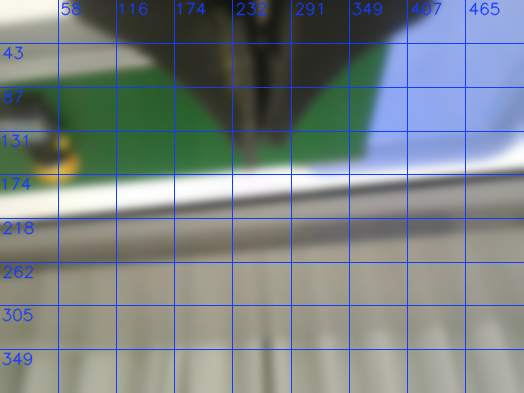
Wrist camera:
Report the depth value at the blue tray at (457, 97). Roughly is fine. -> Around 450mm
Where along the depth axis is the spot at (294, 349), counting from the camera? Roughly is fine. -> Around 1107mm
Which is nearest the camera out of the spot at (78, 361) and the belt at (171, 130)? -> The belt at (171, 130)
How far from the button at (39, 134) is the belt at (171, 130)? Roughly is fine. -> Around 108mm
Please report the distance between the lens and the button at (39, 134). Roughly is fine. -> Around 333mm
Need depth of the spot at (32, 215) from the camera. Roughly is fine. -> Around 615mm
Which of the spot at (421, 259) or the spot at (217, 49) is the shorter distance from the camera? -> The spot at (217, 49)
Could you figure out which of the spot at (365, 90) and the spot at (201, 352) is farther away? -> The spot at (201, 352)
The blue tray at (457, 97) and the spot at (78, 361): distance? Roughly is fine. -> Around 1167mm
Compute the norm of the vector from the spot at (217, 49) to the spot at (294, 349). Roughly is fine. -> Around 1117mm
